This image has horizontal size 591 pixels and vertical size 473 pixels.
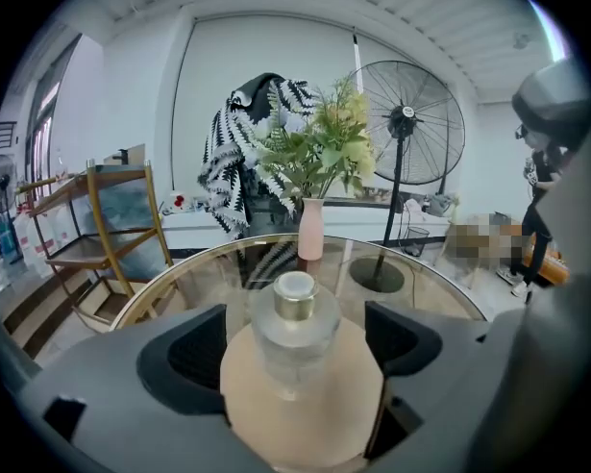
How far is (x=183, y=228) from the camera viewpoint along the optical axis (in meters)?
1.00

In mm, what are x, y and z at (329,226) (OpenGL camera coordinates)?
(283, 85, -1205)

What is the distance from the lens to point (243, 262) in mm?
301

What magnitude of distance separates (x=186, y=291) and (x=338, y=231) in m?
1.18

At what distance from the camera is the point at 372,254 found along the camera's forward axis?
33.3 cm

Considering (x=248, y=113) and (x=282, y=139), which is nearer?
(x=282, y=139)

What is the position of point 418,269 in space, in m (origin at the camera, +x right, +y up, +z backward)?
(0.277, -0.075, -0.267)

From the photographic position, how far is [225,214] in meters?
0.57

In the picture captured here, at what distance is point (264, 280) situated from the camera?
25.4 cm

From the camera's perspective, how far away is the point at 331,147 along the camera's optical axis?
0.17 meters

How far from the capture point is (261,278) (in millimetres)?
258

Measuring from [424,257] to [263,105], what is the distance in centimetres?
186.4

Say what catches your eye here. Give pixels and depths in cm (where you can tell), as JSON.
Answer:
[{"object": "floor fan", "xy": [406, 124], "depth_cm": 56.1}, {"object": "tan round mat", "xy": [302, 413]}]

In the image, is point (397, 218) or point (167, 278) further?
point (397, 218)

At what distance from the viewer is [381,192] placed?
56.00 inches

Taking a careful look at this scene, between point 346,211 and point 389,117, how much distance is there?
0.88 meters

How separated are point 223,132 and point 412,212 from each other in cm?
185.0

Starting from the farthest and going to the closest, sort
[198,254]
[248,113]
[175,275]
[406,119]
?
1. [406,119]
2. [248,113]
3. [198,254]
4. [175,275]
